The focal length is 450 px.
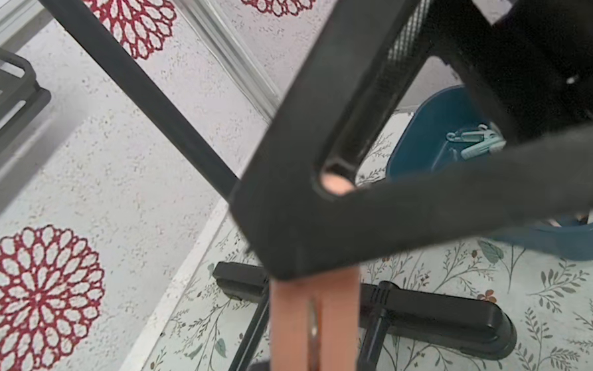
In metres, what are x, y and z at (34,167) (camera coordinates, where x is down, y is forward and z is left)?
(-0.025, 0.577, 0.323)

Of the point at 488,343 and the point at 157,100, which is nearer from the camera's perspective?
the point at 157,100

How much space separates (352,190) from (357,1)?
28 millimetres

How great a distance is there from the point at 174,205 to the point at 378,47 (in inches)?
26.81

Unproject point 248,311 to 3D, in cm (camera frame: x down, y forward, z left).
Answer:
(15.1, 61.2, 6.2)

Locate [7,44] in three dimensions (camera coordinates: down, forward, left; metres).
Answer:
(-0.161, 0.544, 0.345)

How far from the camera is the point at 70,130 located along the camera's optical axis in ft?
1.982

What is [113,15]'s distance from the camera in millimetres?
638

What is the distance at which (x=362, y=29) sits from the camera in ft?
0.215

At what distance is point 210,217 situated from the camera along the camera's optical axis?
29.85 inches

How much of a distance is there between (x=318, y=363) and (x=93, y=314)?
63.1 cm

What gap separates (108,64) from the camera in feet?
1.070

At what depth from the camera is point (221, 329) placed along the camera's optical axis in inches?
24.46

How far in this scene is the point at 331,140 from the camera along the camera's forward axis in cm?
7.2

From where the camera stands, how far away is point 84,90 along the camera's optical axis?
0.615 m

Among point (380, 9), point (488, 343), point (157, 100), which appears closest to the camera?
point (380, 9)

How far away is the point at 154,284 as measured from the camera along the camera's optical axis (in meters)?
0.693

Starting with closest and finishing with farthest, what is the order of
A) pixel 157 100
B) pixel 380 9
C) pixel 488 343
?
1. pixel 380 9
2. pixel 157 100
3. pixel 488 343

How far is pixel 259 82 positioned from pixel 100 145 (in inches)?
11.72

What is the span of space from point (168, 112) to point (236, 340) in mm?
334

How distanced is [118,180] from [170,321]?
20.8 cm

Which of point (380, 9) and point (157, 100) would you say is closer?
point (380, 9)
